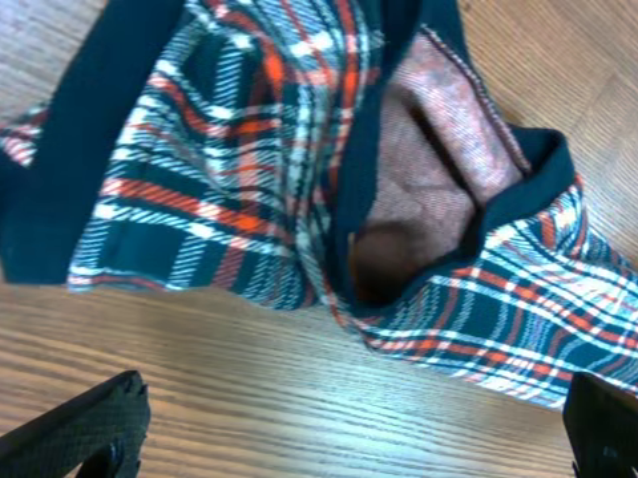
The distance from the camera to the spot at (158, 210) is 14.9 cm.
The distance from the camera to the spot at (529, 360) is 22.7 cm.
The distance from the camera to the spot at (213, 295) is 19.1 cm.
The distance from the camera to the spot at (416, 189) is 18.5 cm.
The distance from the camera to the spot at (257, 48) is 14.8 cm.
The distance from the camera to the spot at (180, 271) is 16.0 cm.
The camera sees the spot at (614, 433) at a depth of 7.2 cm.
